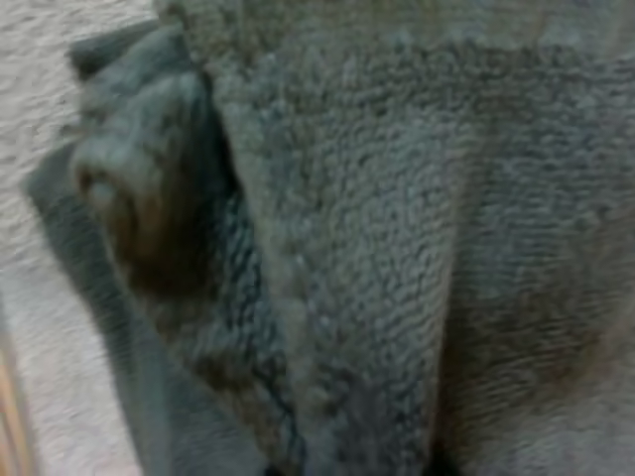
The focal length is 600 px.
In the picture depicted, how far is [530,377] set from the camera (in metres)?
0.145

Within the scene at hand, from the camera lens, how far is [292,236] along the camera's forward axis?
117 millimetres

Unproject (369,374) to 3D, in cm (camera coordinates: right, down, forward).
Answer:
(0.8, 2.5, 11.8)

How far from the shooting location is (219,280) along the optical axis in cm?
12.1

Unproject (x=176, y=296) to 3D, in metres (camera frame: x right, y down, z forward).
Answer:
(-0.031, 0.010, 0.123)

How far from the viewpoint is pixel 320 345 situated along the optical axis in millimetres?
117

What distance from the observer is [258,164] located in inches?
4.59

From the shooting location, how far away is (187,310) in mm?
123

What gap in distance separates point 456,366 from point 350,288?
0.134ft

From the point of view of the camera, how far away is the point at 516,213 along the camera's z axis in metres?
0.136

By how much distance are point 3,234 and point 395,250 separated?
0.134 meters

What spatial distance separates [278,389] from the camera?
4.75 inches

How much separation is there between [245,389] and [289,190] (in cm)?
4.1

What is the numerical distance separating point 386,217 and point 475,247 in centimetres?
2.7

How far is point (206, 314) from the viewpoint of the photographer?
12.3 cm

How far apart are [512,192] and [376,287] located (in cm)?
4.1

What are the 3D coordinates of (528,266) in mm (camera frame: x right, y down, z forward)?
(45, 4, 137)
